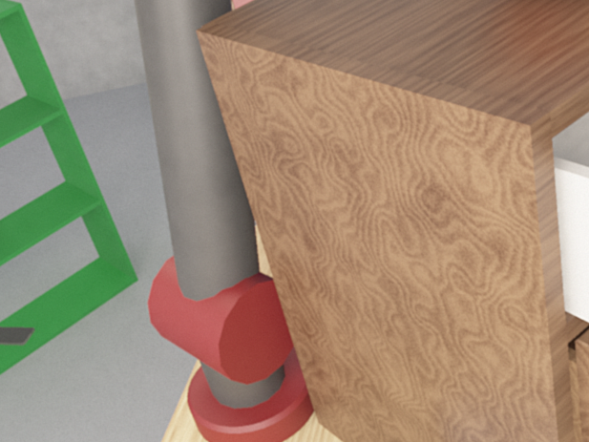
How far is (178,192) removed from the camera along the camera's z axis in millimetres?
692

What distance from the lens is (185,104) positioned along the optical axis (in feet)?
2.141

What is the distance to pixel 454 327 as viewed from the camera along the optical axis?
520 mm

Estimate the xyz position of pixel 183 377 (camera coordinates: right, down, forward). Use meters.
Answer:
(-0.288, 0.407, 2.179)

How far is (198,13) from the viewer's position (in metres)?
0.625

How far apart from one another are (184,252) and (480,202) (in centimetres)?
34.2

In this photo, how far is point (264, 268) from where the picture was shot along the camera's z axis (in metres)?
1.030

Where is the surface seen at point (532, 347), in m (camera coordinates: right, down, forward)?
(0.130, 0.069, 0.467)

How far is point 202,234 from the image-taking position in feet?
2.302

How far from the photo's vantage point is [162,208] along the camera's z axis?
114.64 inches

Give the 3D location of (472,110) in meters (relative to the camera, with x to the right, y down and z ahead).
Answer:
(0.084, -0.053, 0.404)

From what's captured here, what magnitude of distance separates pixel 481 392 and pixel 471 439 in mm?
60

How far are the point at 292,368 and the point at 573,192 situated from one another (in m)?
0.461

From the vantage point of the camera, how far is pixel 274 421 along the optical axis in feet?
2.550

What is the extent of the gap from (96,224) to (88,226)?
9.1 cm

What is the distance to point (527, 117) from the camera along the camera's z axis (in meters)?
0.386
